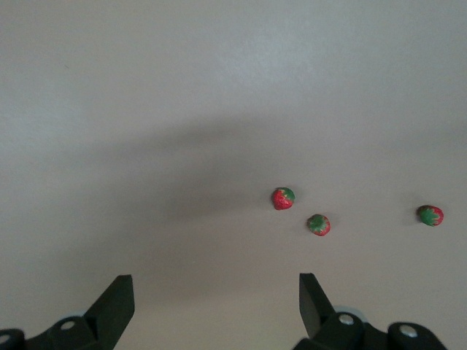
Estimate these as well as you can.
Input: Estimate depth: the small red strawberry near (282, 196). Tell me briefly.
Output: About 42.7 centimetres from the camera.
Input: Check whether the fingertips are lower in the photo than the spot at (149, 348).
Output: No.
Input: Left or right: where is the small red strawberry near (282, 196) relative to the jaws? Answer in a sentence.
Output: It's right for the small red strawberry near (282, 196).
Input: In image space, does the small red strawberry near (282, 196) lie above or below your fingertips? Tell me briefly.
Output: The small red strawberry near (282, 196) appears above the fingertips in the picture.
